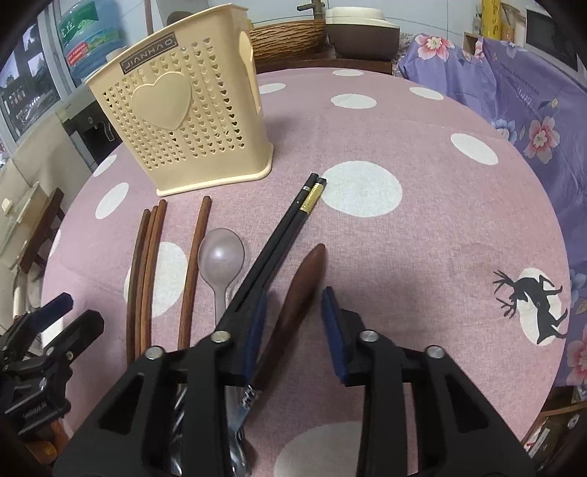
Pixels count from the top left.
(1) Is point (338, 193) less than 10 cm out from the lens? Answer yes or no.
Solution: No
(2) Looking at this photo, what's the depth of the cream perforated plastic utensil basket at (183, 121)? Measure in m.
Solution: 0.148 m
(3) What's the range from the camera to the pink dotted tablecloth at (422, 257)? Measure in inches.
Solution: 5.3 in
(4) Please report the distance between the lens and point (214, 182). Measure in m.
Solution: 0.204 m
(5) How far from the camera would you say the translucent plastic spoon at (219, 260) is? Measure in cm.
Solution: 14.4 cm
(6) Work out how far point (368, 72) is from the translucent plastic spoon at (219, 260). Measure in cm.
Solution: 51.9 cm
